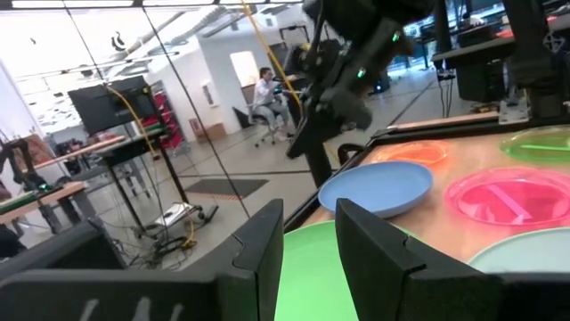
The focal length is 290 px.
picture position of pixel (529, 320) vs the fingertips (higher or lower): Lower.
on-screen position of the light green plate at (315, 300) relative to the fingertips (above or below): Below.
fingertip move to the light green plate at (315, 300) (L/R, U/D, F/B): Right by 2.3 centimeters, down by 21.7 centimeters, forward by 17.2 centimeters.
